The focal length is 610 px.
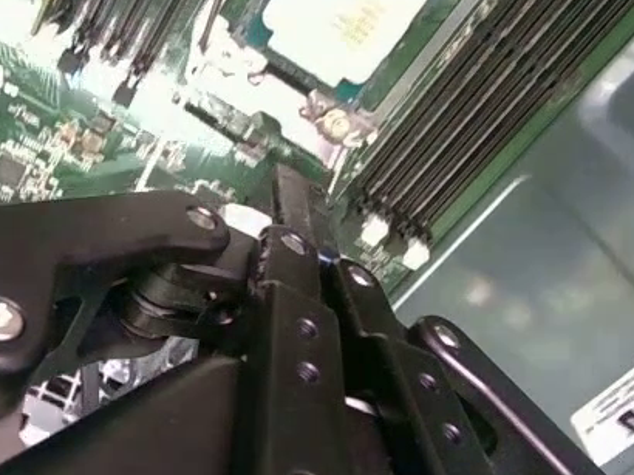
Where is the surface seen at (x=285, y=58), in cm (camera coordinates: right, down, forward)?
(-1.1, -6.2, 21.2)

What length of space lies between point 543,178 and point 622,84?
0.134 ft

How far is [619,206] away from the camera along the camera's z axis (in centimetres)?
19.6

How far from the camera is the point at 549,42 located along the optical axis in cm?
22.1

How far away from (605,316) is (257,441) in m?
0.142

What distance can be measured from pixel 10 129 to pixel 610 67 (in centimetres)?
22.1

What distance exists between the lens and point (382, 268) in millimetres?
269

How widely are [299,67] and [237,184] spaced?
5.4 centimetres

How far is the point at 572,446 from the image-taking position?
108mm

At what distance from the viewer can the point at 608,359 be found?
17.2cm

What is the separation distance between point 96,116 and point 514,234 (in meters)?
0.160

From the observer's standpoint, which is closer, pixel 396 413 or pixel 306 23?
pixel 396 413

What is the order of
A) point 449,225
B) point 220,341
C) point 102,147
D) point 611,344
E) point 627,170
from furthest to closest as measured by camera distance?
point 449,225, point 102,147, point 627,170, point 611,344, point 220,341

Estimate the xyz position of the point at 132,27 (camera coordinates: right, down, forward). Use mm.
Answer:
(-63, -72, 203)

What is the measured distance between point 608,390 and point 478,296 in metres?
0.067

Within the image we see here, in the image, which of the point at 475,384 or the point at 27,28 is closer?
the point at 475,384

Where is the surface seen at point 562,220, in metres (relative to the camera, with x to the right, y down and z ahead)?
(0.081, -0.006, 0.214)

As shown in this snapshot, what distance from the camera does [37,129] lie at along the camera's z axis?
0.222 meters

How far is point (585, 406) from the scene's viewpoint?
0.560 feet

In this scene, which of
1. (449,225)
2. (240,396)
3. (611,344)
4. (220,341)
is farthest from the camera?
(449,225)

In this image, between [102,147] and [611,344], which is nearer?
[611,344]

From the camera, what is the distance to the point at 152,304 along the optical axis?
105mm

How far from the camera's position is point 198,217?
11.2cm
